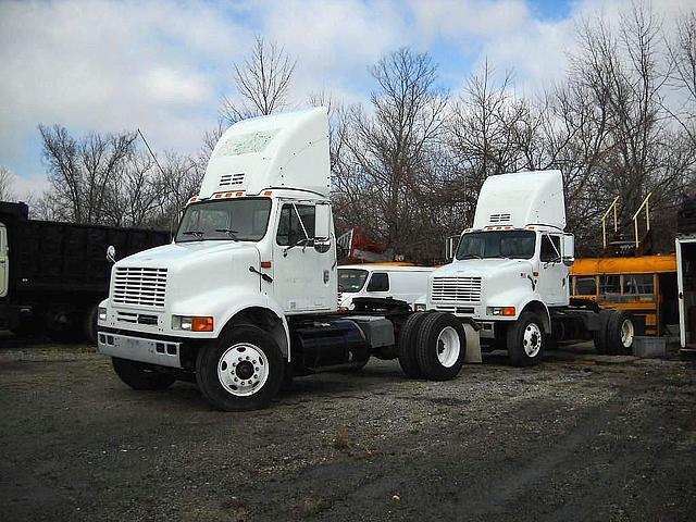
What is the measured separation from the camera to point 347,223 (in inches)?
1167

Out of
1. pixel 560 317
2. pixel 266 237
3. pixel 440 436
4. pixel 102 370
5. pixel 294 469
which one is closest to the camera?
pixel 294 469

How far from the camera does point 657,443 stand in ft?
22.2

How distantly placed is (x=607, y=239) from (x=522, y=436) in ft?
59.8

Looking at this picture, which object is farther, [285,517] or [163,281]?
[163,281]

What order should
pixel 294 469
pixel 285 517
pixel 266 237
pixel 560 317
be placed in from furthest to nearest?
pixel 560 317, pixel 266 237, pixel 294 469, pixel 285 517

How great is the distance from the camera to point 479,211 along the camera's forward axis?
1448cm

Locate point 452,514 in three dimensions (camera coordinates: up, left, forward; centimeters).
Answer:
(-172, -71, 478)

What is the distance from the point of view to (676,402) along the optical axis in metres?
8.88

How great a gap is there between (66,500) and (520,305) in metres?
9.24

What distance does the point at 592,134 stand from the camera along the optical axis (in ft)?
87.1

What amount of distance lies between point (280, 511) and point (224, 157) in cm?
611

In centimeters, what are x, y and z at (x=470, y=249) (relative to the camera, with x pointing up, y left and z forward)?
(23, -246, 1412)

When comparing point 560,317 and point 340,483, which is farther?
point 560,317

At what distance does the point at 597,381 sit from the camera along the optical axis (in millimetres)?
10945

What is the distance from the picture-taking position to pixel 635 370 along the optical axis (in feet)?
40.5

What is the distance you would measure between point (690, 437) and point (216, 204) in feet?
20.4

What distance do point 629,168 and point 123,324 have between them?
21.8m

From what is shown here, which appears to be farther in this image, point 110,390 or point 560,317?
point 560,317

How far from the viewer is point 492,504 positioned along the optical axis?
5.00 metres

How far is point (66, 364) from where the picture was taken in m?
12.6

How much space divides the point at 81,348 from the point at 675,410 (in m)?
12.1

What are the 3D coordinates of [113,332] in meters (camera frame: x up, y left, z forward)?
(-0.87, 2.86, 8.57)
